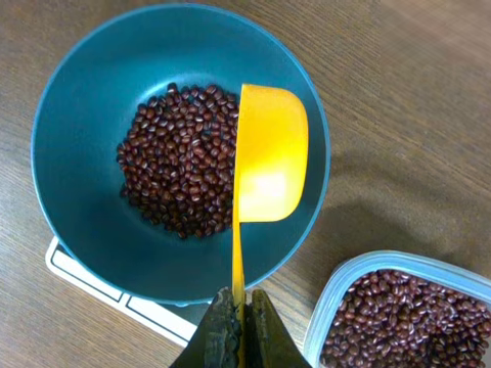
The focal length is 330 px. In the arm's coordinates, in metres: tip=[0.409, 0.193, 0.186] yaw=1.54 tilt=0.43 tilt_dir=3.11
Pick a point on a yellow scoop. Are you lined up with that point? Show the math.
Yellow scoop: pixel (273, 153)
Spot straight below the gripper: (247, 233)
Error right in the picture ~ 0.010 m
Error up in the picture ~ 0.046 m
Picture right, in the arm's axes = (cos(yaw), sin(yaw)) = (cos(1.54), sin(1.54)) = (0.031, 1.000)
Picture up, in the arm's axes = (-sin(yaw), cos(yaw)) = (-1.000, 0.031)
Move = error right * picture right + error up * picture up = 0.010 * (0.031, 1.000) + 0.046 * (-1.000, 0.031) = (-0.046, 0.011) m
Target = tip + move = (0.409, 0.193) + (-0.046, 0.011) = (0.363, 0.204) m
Distance to move = sqrt((-0.046)**2 + 0.011**2) = 0.047 m
Lined up (within 0.02 m)? 0.047 >= 0.02, so no
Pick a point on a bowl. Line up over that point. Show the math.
Bowl: pixel (86, 122)
Spot straight below the gripper: (247, 233)
Error right in the picture ~ -0.106 m
Error up in the picture ~ 0.075 m
Picture right, in the arm's axes = (cos(yaw), sin(yaw)) = (cos(1.54), sin(1.54)) = (0.031, 1.000)
Picture up, in the arm's axes = (-sin(yaw), cos(yaw)) = (-1.000, 0.031)
Move = error right * picture right + error up * picture up = -0.106 * (0.031, 1.000) + 0.075 * (-1.000, 0.031) = (-0.078, -0.104) m
Target = tip + move = (0.409, 0.193) + (-0.078, -0.104) = (0.331, 0.089) m
Distance to move = sqrt((-0.078)**2 + (-0.104)**2) = 0.130 m
Already lined up (within 0.02 m)? 0.130 >= 0.02, so no
